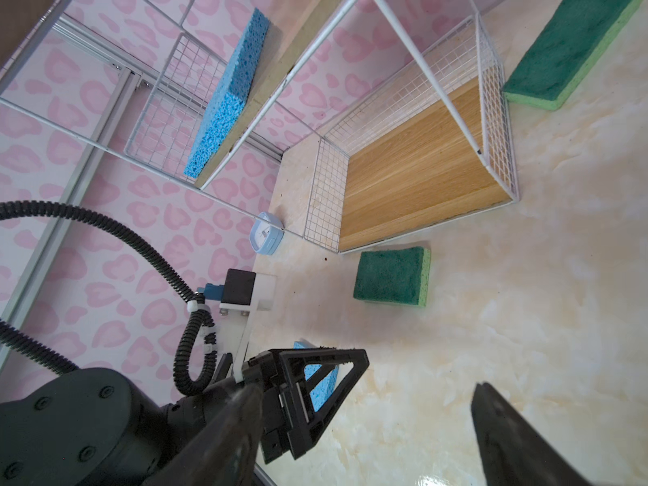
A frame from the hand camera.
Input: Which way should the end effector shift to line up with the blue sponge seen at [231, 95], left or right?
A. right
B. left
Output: B
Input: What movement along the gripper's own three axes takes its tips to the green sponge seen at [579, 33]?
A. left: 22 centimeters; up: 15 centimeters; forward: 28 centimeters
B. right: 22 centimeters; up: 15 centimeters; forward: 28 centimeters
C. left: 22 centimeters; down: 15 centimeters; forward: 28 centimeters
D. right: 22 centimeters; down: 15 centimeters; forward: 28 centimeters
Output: B
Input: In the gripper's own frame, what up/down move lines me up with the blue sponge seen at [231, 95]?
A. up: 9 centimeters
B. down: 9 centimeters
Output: A
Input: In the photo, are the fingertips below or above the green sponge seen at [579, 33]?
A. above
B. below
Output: B
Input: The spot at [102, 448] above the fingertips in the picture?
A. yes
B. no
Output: B
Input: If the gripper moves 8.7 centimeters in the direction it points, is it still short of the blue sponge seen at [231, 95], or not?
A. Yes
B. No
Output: A
